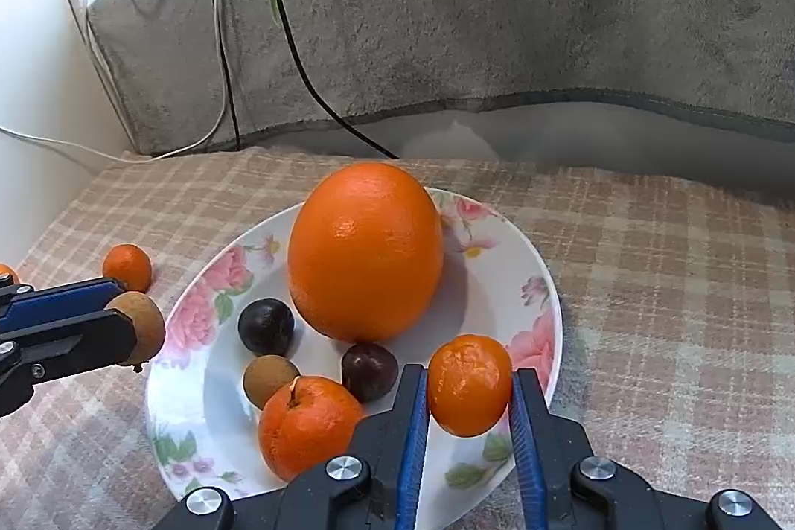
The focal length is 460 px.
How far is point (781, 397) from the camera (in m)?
0.15
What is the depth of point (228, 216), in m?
0.30
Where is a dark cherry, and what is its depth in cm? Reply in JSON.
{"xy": [370, 371], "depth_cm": 16.5}
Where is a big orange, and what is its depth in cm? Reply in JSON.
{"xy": [365, 260], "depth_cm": 16.1}
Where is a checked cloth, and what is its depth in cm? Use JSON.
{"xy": [758, 315], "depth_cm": 18.1}
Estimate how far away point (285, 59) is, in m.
0.31
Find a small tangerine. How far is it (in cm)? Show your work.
Location: (470, 396)
Edge pixels: (469, 334), (469, 438)
Span in pixels = 438 - 334 = 104 px
Physical span ≈ 2.7 cm
Distance from the camera = focal length * physical span / span in pixels = 460 * 2.7 / 104 = 11.9 cm
